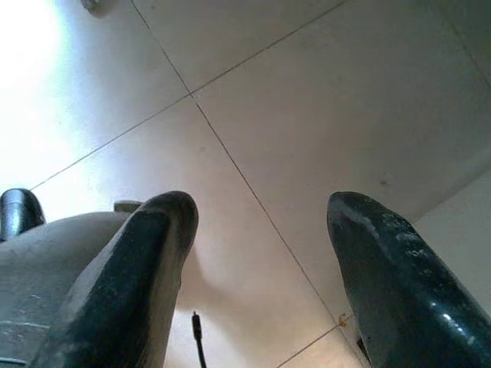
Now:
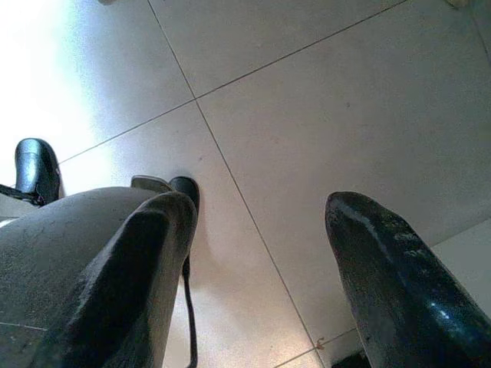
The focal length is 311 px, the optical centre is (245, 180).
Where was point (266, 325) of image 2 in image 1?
[286, 310]
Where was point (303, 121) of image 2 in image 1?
[295, 103]
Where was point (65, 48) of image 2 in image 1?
[62, 59]
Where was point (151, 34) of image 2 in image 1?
[142, 38]
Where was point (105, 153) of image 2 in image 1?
[106, 156]
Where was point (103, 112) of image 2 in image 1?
[103, 115]
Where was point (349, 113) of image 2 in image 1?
[338, 90]
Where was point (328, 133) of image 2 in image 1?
[321, 111]
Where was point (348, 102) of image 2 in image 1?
[336, 80]
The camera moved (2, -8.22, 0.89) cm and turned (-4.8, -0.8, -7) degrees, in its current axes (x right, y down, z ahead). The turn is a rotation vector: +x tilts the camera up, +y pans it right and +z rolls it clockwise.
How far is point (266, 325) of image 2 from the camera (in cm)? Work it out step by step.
Match in image 1: (286, 310)
Lens distortion: small
Without the rotation = (286, 310) rotated by (4.8, 0.8, 7) degrees = (275, 285)
Shift in y = 285 - 325 = -40 px
Pixels from centre = 285 - 180 = 105 px
Depth = (focal length * move down - pixels from centre * move ahead) / shift = (311 * (-8.22) - 105 * 0.89) / (-40) = (-2556.42 - 93.45) / (-40) = -2649.87 / (-40) = 66.2 cm
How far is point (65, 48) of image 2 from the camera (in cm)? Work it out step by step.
Match in image 1: (62, 59)
Lens distortion: small
Without the rotation = (62, 59) rotated by (4.8, 0.8, 7) degrees = (79, 7)
Shift in y = 7 - 48 = -41 px
Pixels from centre = 7 - 180 = -173 px
Depth = (focal length * move down - pixels from centre * move ahead) / shift = (311 * (-8.22) - (-173) * 0.89) / (-41) = (-2556.42 - (-153.97)) / (-41) = -2402.45 / (-41) = 58.6 cm
